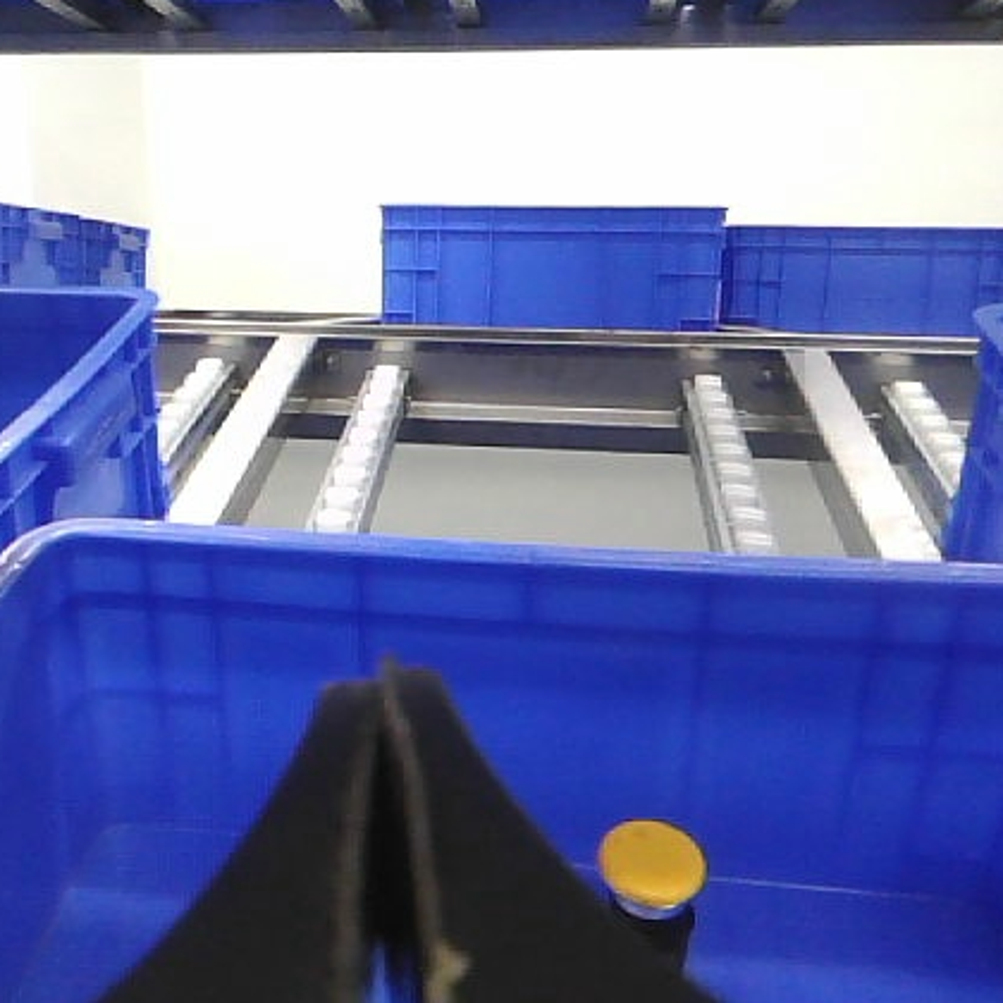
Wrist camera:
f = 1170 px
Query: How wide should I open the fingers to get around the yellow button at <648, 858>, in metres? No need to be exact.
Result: 0.04m.
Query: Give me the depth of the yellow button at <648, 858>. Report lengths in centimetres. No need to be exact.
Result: 44cm.
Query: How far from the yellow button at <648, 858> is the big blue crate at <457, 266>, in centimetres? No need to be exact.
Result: 115cm.
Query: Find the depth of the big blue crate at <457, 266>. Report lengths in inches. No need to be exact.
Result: 60in.
